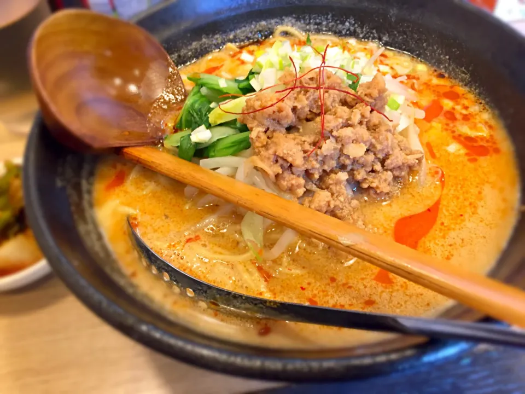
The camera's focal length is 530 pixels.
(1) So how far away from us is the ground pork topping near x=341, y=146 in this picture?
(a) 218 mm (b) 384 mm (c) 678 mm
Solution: (a) 218 mm
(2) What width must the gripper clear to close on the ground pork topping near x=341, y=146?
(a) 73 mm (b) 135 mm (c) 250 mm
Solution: (a) 73 mm
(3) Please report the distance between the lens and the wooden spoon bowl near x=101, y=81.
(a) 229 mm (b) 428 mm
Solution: (a) 229 mm
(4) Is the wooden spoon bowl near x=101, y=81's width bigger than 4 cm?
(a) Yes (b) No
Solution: (a) Yes
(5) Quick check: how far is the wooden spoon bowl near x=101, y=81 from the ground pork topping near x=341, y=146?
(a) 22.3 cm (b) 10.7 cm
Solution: (b) 10.7 cm
